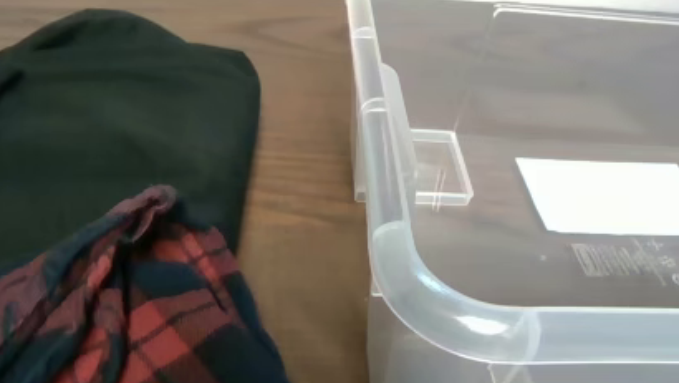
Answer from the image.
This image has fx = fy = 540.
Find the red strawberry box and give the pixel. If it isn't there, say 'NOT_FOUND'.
NOT_FOUND

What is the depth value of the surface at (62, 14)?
I'd estimate 19.3 inches.

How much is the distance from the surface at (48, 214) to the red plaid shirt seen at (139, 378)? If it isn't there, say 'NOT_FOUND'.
Roughly 4.4 inches.

